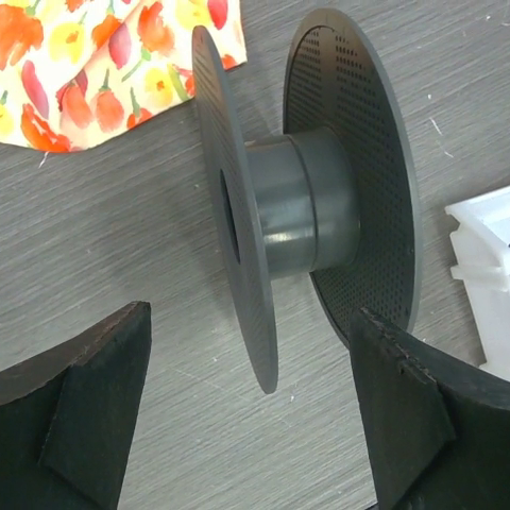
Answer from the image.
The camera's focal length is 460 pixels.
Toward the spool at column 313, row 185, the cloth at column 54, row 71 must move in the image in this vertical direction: down.
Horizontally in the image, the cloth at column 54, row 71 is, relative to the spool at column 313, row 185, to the left.
